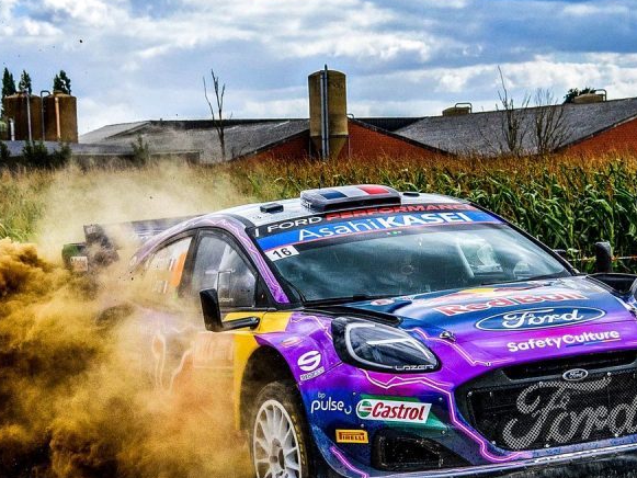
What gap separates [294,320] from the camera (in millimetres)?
7203

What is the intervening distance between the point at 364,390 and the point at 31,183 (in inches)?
927

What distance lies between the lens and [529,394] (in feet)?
21.5

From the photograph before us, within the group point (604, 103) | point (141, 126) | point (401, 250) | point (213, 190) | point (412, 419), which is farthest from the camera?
point (141, 126)

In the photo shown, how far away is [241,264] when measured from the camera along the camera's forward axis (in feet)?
26.4

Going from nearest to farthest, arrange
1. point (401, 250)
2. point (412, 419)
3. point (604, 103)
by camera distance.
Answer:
point (412, 419) → point (401, 250) → point (604, 103)

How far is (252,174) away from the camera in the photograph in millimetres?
27021

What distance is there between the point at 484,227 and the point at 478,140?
46305 millimetres

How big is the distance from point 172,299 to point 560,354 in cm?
281

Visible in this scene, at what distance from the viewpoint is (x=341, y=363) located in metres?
6.70

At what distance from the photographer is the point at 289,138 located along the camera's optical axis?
182 ft

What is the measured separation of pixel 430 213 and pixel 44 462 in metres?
3.01

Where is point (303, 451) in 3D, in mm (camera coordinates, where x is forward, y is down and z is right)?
(6708, 1028, -74)

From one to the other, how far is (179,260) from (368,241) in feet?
4.46

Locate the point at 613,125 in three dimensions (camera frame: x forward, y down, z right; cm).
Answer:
(5165, -421, 1094)

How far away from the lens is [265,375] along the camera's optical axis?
23.7ft

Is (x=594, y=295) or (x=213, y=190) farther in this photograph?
(x=213, y=190)

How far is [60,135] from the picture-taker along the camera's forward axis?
73833 mm

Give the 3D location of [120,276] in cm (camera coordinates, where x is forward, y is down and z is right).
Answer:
(940, 26, -134)

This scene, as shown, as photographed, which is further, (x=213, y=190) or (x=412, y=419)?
(x=213, y=190)

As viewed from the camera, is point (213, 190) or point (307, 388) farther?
point (213, 190)

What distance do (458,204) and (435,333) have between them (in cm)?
228

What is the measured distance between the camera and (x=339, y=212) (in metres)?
8.44
